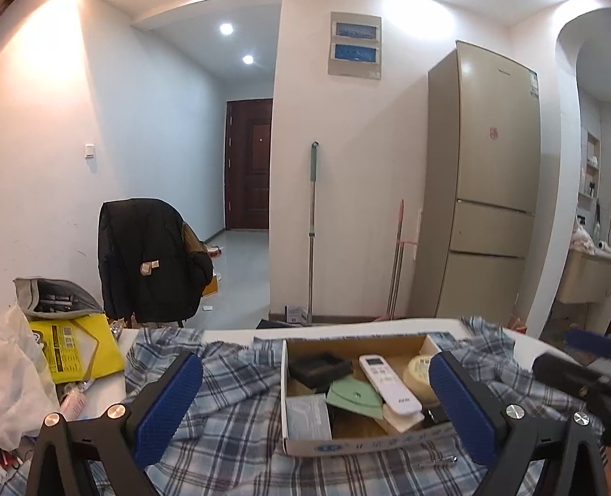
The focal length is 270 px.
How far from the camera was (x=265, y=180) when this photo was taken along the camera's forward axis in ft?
13.774

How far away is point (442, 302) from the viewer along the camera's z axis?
124.5cm

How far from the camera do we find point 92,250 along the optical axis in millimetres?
1496

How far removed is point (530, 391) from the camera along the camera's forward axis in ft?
0.877

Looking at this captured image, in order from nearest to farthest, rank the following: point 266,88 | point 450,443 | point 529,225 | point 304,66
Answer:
point 450,443 < point 529,225 < point 304,66 < point 266,88

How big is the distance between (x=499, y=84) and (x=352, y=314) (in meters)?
1.696

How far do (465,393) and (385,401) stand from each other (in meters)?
0.271

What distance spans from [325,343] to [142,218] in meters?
1.216

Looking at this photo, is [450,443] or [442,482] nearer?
[442,482]

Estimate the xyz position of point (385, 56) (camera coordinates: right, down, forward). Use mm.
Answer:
(476, -1227, 1351)

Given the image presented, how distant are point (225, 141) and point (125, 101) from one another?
2.545 m

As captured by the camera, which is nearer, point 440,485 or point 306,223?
point 440,485

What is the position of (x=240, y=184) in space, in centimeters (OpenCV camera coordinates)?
(-105.9, -103.5, 426.6)

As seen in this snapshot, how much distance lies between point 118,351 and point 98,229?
1.148 m

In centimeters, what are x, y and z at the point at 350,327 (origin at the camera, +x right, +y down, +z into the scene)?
(8.9, 15.7, 51.9)

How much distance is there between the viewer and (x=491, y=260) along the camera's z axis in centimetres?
115.3

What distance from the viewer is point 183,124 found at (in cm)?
268.9

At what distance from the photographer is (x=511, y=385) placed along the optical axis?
0.292 meters

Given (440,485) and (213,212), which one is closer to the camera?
(440,485)

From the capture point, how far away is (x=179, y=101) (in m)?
2.493

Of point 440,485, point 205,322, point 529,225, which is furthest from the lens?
point 205,322

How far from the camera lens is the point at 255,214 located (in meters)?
4.362

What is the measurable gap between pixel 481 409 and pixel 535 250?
185.4 cm
